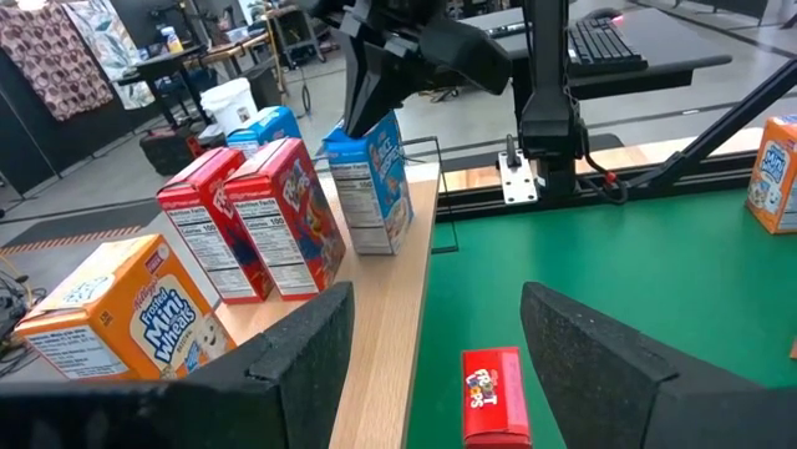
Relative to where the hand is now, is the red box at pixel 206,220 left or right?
left
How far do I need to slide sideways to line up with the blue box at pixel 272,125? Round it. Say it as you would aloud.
fourteen centimetres left
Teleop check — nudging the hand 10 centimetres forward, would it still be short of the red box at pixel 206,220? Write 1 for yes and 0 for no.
1
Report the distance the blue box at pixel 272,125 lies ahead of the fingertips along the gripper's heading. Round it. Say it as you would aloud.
thirty-two centimetres
